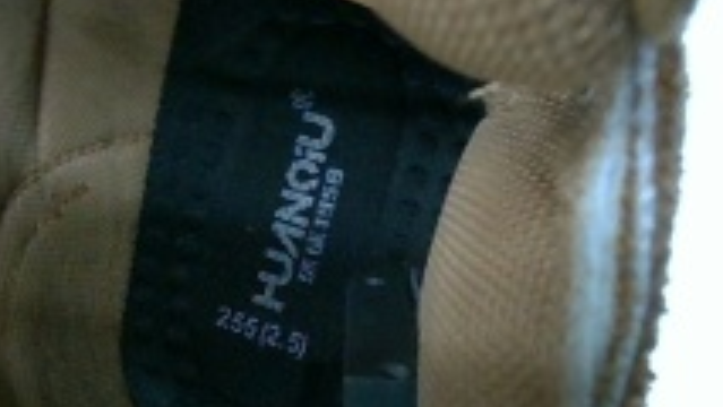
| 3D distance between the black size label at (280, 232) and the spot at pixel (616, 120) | 10.6 cm |
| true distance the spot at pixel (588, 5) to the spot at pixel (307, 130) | 10.5 cm |
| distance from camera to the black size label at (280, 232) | 16.0 cm |
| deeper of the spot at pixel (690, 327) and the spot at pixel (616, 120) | The spot at pixel (690, 327) |
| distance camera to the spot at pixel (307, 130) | 15.9 cm |
